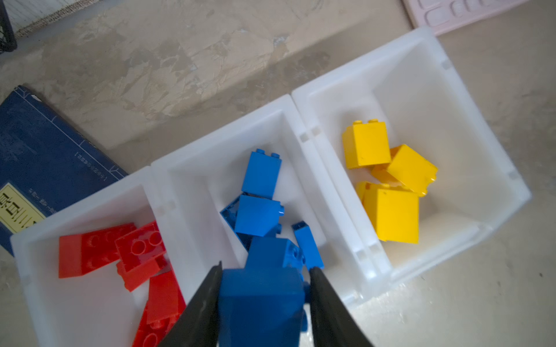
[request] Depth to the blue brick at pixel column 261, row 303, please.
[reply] Roughly 76 mm.
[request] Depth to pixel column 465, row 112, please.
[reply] Roughly 151 mm.
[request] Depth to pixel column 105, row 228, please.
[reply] Roughly 190 mm.
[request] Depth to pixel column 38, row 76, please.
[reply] Roughly 246 mm.
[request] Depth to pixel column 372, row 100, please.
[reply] Roughly 222 mm.
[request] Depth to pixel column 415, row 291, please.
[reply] Roughly 203 mm.
